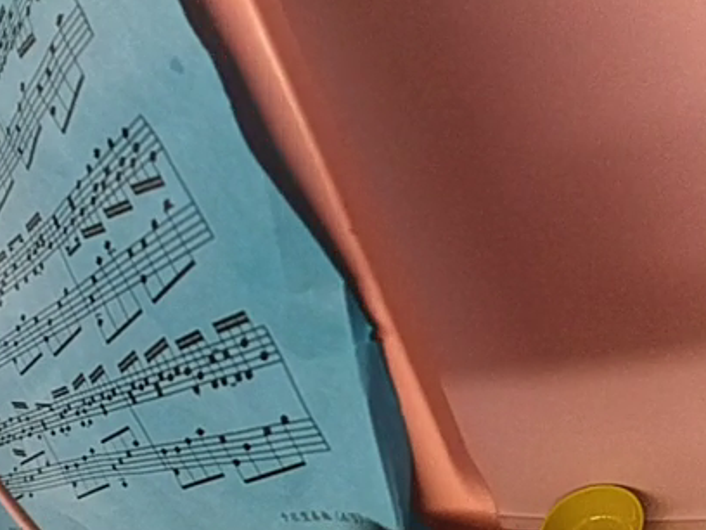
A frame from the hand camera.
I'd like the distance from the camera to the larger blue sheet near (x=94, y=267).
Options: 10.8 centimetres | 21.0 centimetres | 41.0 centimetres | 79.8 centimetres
10.8 centimetres

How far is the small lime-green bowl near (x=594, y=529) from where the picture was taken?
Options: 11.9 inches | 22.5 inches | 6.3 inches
22.5 inches

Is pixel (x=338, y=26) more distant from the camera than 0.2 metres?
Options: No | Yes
Yes

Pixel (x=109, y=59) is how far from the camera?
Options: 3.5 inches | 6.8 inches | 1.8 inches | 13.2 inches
3.5 inches

